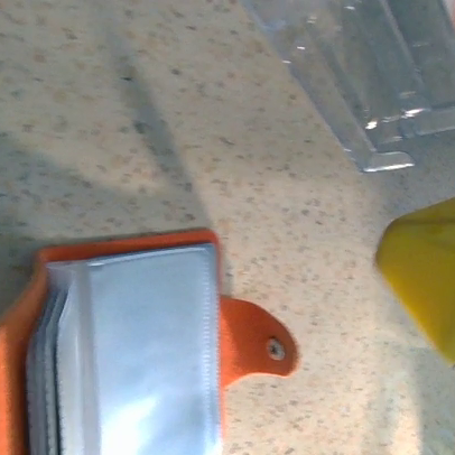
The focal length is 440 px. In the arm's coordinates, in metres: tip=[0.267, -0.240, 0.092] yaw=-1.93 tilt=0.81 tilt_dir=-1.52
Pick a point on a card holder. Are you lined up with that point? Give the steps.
Card holder: pixel (121, 381)
Spot straight below the gripper: (97, 345)
Offset right in the image ≈ 0.009 m
Offset up in the image ≈ -0.016 m
Image right, in the arm's axes = (cos(yaw), sin(yaw)) = (cos(-1.93), sin(-1.93)) = (-0.352, -0.936)
Image up, in the arm's axes = (-sin(yaw), cos(yaw)) = (0.936, -0.352)
Move = offset right × image right + offset up × image up = 0.009 × (-0.352, -0.936) + (-0.016) × (0.936, -0.352) = (-0.018, -0.003) m
Goal = tip + move = (0.267, -0.240) + (-0.018, -0.003) = (0.249, -0.243) m
Length of the move = √((-0.018)² + (-0.003)²) = 0.018 m
Lined up (within 0.02 m)? 0.018 < 0.02, so yes
